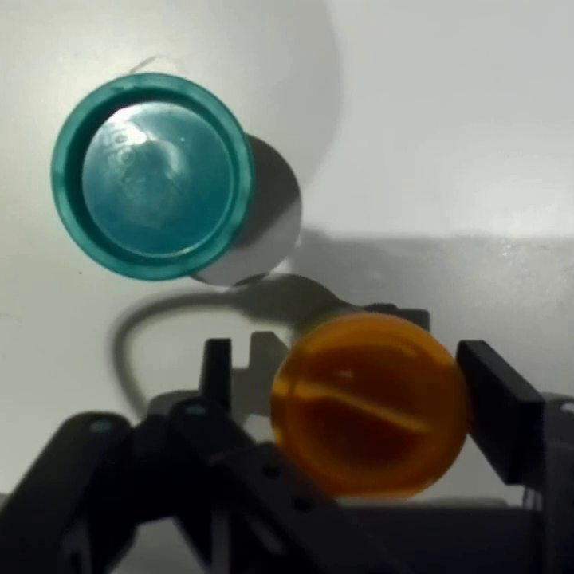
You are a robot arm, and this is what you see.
The real-world width of the teal lid at (152, 160) is close to 2.0 in.
The distance between the lens and the orange lid at (368, 389) is 5.9 in.
The actual distance between the teal lid at (152, 160) and the orange lid at (368, 389) is close to 3.2 in.
In camera coordinates, the teal lid at (152, 160) has a depth of 5.8 in.
